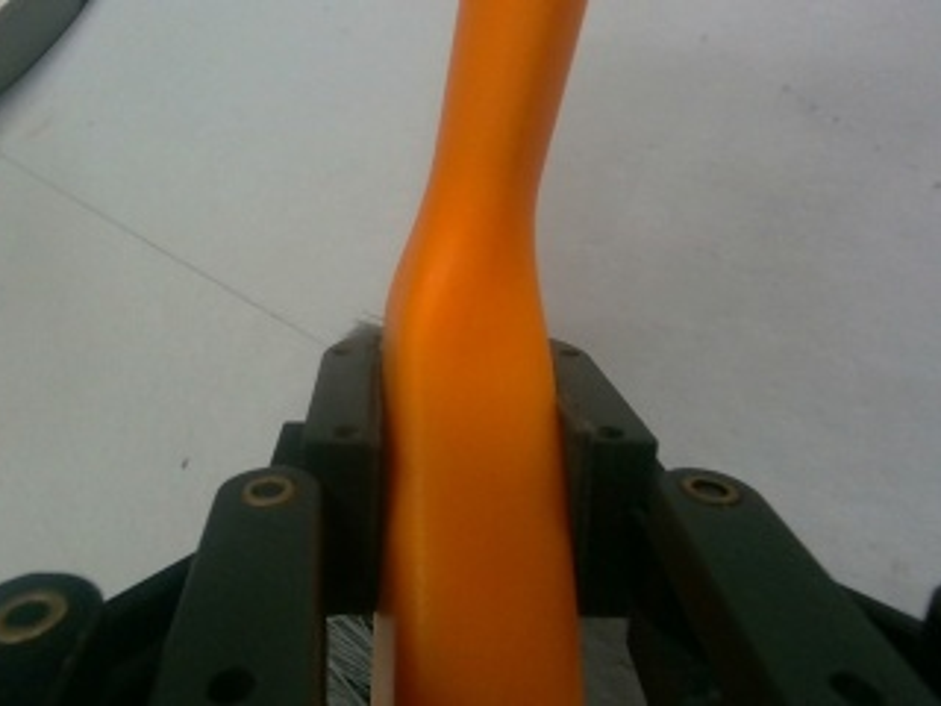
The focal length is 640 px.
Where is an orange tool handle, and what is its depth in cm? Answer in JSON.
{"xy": [477, 645], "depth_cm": 6.8}
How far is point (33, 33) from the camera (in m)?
0.309
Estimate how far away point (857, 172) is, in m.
0.111
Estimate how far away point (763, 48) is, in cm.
12.7
